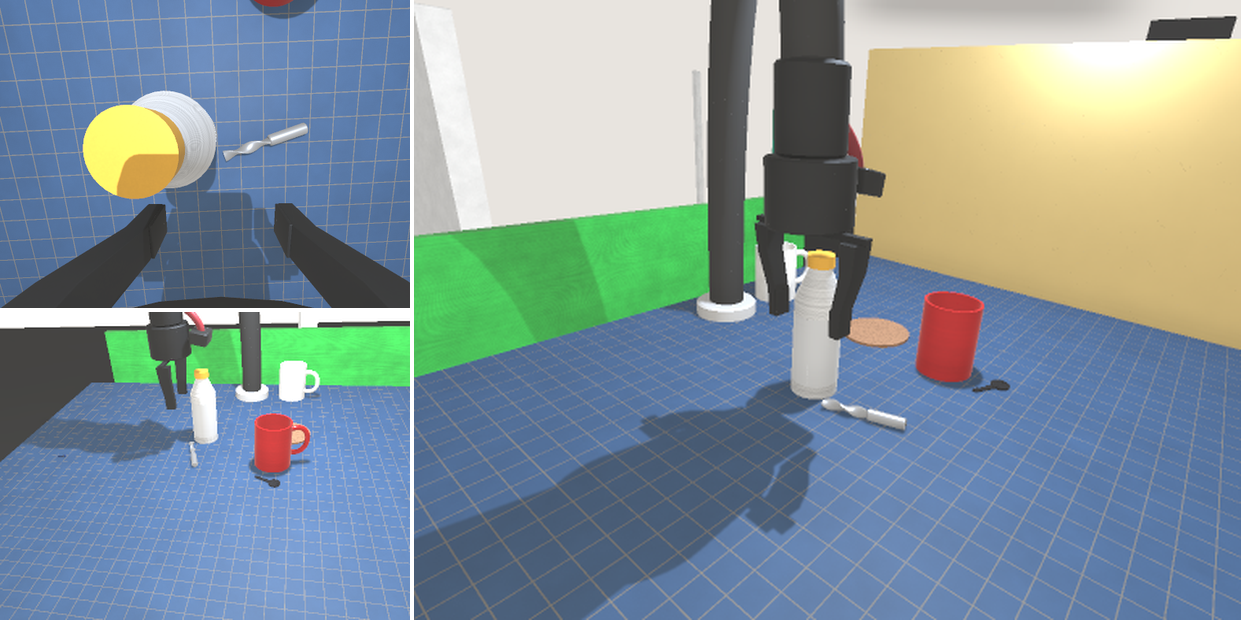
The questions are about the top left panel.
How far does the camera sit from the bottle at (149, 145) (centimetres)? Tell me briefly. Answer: Seen from the camera, the bottle at (149, 145) lies at a depth of 6.5 centimetres.
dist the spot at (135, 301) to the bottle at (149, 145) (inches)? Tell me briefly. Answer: The 3D distance between the spot at (135, 301) and the bottle at (149, 145) comes to 11.1 inches.
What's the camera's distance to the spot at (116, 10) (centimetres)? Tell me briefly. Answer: In camera coordinates, the spot at (116, 10) has a depth of 21.3 centimetres.
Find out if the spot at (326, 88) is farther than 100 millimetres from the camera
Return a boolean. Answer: true
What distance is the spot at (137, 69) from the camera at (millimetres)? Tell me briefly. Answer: Looking through the camera, the spot at (137, 69) is about 219 millimetres away.
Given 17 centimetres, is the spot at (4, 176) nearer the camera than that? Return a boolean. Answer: false
